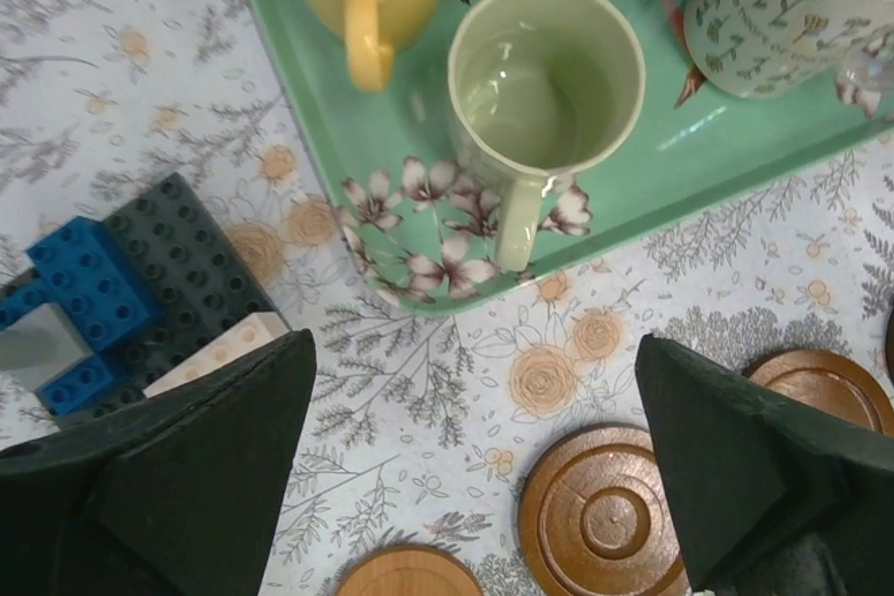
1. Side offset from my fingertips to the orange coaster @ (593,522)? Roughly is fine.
65 millimetres right
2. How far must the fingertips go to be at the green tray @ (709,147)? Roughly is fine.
261 millimetres
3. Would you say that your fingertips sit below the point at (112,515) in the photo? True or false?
false
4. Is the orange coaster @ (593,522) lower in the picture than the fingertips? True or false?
true
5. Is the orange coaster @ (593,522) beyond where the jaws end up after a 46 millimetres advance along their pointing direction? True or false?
false
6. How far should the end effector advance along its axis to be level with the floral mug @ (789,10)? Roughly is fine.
183 millimetres
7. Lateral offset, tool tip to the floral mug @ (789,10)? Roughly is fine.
142 millimetres right
